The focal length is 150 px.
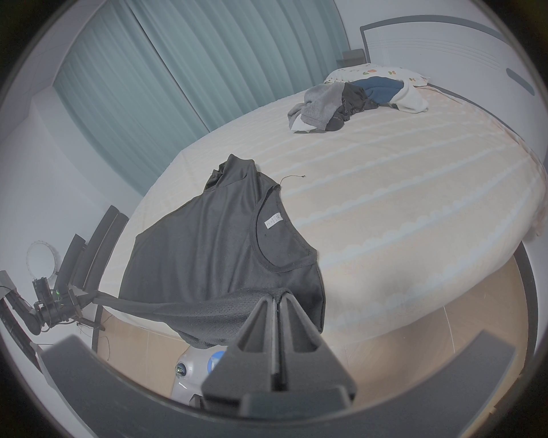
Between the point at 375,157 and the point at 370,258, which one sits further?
the point at 375,157

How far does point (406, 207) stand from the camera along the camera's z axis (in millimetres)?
177

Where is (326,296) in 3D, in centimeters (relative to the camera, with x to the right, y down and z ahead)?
(6.4, 9.3, 16.1)

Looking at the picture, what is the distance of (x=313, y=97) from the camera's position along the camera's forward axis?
36.9 centimetres

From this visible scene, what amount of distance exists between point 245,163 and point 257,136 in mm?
237

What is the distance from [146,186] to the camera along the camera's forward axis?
187.3 centimetres

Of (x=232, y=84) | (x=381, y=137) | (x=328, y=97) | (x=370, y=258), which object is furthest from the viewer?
(x=232, y=84)

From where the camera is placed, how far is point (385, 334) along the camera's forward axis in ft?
0.388

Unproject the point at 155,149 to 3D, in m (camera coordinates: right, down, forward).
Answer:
(-1.519, -0.893, 1.483)

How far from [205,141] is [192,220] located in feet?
3.064

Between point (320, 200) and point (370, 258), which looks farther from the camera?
point (320, 200)

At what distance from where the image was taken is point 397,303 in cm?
12.4

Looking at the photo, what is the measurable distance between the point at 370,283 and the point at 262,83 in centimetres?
168.7

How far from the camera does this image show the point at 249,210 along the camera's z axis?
299mm

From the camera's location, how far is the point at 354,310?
0.141 m

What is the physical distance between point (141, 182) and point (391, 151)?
2.816 m

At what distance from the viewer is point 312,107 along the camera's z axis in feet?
1.161

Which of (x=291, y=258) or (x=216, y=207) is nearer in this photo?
(x=291, y=258)

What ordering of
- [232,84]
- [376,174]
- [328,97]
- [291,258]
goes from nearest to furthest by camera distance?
[291,258], [376,174], [328,97], [232,84]

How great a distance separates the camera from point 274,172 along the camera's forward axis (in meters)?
0.352

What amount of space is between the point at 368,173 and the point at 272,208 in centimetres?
19.4

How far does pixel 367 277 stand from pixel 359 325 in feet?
0.190

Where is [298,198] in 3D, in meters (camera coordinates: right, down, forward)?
(0.046, -0.038, 0.274)
